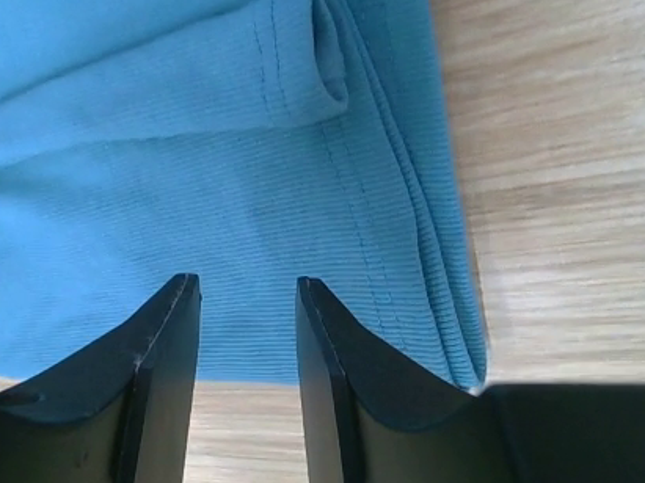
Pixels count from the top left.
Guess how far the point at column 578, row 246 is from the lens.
Roughly 15.8 cm
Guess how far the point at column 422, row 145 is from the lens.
Roughly 15.9 cm
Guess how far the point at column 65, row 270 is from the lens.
Roughly 22.0 cm
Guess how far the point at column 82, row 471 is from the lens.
Roughly 5.2 cm
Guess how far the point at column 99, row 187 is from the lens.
Roughly 19.8 cm
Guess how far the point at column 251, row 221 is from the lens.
Roughly 18.5 cm
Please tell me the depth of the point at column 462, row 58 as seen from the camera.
Roughly 14.7 cm
